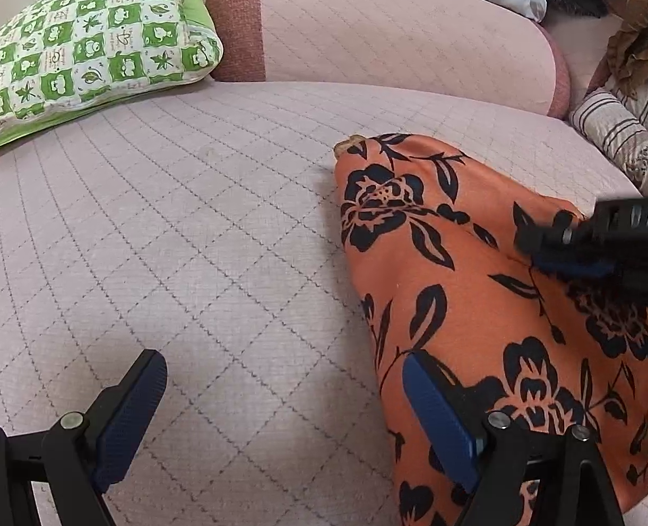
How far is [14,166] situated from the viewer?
264 mm

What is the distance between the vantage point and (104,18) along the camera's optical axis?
25.5 centimetres

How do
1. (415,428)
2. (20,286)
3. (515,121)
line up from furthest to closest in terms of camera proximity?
(515,121) → (20,286) → (415,428)

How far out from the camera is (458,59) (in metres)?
0.479

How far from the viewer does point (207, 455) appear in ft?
0.419

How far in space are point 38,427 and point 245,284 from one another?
0.521ft

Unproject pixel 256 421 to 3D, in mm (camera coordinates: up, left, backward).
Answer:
(-78, 31, -144)

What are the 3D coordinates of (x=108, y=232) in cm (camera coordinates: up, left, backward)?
(2.4, 16.4, -21.0)

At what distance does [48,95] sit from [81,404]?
1.275 feet

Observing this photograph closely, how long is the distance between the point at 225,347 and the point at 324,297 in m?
0.066

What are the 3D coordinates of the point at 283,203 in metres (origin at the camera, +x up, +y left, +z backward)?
(0.047, 0.031, -0.249)

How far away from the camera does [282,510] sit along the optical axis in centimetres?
11.6

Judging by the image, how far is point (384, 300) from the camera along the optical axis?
153mm

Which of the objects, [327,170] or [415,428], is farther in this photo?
[327,170]

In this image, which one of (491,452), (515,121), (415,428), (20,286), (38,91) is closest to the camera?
(491,452)

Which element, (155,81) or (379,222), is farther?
(155,81)

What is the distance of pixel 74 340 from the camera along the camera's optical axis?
15.1cm

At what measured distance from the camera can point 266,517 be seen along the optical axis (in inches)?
4.42

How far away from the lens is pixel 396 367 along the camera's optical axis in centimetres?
13.1

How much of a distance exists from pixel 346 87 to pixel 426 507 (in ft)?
1.656

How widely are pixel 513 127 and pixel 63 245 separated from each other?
1.995ft

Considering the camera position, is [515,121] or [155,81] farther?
[515,121]

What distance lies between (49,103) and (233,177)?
30.0 centimetres
